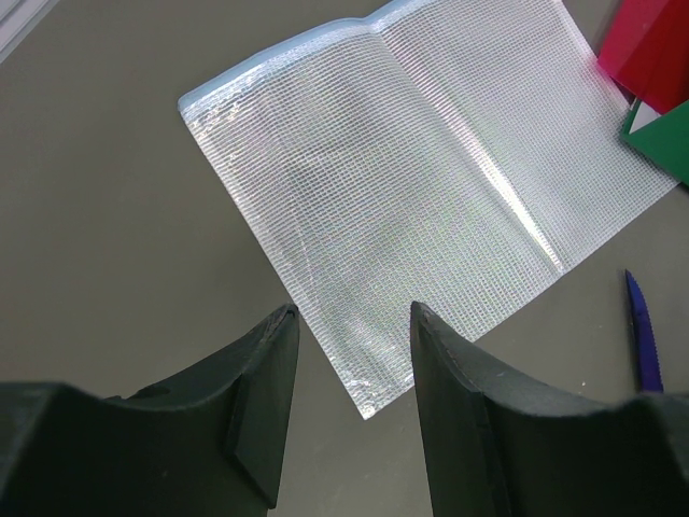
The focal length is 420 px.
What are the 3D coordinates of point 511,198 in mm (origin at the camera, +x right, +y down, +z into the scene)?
(121, -45, 313)

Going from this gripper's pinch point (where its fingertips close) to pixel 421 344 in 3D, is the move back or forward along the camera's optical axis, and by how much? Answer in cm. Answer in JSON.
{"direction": "back", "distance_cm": 2.5}

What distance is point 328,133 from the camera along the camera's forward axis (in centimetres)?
29.1

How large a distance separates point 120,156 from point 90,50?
0.07m

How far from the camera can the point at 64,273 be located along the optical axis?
0.813 ft

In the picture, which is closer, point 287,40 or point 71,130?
point 71,130

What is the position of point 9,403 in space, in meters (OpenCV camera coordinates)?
(-0.028, 0.012, 0.034)

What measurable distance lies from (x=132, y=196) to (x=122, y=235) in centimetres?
2.5

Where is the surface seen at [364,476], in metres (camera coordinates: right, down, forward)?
(0.009, 0.138, 0.265)

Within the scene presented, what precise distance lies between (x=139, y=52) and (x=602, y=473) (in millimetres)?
328

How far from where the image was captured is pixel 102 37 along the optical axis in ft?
0.90

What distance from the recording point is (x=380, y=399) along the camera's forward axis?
0.27 metres

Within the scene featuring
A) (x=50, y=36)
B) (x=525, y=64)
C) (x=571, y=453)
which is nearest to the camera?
(x=571, y=453)

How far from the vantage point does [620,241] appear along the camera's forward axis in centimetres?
32.8

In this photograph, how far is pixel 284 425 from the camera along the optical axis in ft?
0.41

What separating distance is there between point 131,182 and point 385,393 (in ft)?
0.69

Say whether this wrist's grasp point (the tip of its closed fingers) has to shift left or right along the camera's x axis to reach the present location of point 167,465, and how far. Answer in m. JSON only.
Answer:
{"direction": "left", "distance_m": 0.025}

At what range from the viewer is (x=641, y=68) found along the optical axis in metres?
0.35

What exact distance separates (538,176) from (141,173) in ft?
0.93

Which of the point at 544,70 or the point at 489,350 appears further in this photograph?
the point at 544,70

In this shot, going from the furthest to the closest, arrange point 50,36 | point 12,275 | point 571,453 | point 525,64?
point 525,64
point 50,36
point 12,275
point 571,453

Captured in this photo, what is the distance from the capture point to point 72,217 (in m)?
0.25

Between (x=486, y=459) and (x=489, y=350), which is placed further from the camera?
(x=489, y=350)

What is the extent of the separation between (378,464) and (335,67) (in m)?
0.27

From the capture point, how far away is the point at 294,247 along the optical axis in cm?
27.6

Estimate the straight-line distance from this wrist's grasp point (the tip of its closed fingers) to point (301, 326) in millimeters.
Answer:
128

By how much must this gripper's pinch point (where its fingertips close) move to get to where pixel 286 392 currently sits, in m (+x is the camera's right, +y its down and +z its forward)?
(-0.020, 0.020, -0.025)
